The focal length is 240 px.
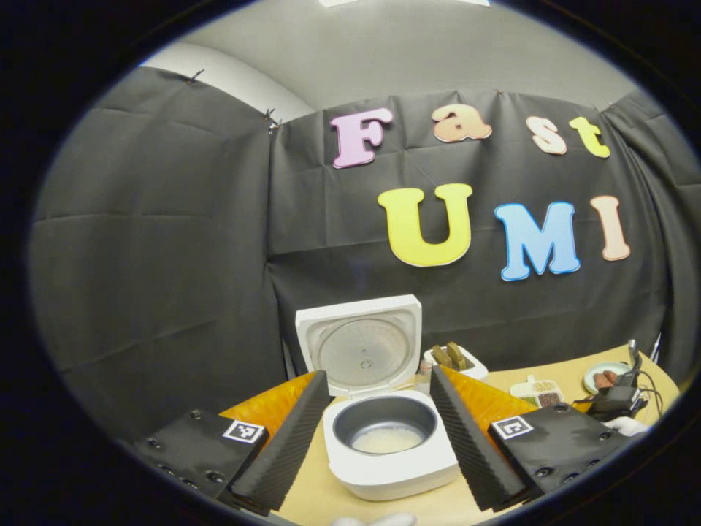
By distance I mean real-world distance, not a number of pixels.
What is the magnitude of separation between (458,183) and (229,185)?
919 millimetres

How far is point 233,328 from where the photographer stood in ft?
2.543

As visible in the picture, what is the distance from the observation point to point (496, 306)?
740 millimetres

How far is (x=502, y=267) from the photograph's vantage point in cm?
72.6

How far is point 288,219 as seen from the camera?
0.996 metres

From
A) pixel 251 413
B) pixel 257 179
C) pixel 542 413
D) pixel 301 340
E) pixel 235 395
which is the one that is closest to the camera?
pixel 542 413

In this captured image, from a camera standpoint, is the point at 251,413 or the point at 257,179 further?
the point at 257,179

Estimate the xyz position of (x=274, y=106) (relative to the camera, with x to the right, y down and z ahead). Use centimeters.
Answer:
(-80.1, -171.5, 169.8)

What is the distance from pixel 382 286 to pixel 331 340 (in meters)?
0.469

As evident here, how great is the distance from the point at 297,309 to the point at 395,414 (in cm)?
65.7

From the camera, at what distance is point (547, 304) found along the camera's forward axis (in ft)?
2.151

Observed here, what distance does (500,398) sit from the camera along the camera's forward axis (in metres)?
0.080

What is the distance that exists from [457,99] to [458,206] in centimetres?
65.6

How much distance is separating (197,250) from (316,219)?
50.2cm

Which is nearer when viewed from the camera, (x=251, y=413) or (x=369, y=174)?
(x=251, y=413)

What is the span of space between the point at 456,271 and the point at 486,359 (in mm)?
446

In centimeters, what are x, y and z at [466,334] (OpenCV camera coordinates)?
(44.5, 31.6, 78.4)

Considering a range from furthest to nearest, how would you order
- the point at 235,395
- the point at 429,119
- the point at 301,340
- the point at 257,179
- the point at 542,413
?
the point at 257,179, the point at 429,119, the point at 235,395, the point at 301,340, the point at 542,413

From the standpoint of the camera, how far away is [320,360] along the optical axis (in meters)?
0.454

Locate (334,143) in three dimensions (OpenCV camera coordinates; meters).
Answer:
(-0.092, -0.630, 0.958)

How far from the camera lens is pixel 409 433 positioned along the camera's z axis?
1.342 feet

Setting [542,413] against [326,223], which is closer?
[542,413]

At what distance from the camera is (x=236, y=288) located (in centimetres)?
83.1
